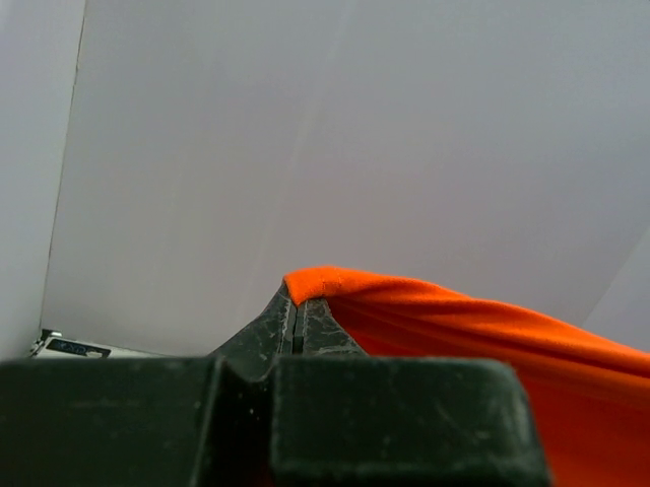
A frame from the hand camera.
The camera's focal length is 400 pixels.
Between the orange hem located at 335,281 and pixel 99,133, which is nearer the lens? The orange hem located at 335,281
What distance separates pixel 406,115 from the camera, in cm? 74.1 cm
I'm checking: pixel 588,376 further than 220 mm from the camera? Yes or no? No
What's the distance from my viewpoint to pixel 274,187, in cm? 76.4 cm
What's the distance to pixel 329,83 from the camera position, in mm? 704 mm
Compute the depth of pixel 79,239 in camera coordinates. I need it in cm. 74.9 cm
